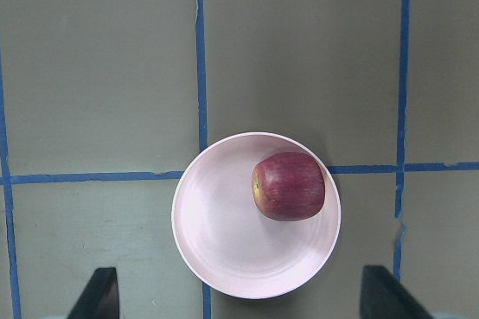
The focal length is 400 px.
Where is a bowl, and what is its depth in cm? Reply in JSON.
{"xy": [249, 255], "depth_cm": 49.8}
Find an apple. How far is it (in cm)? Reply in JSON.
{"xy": [287, 179], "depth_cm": 41.5}
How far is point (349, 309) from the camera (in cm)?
51.4
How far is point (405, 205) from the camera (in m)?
0.50
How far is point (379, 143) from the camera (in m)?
0.49
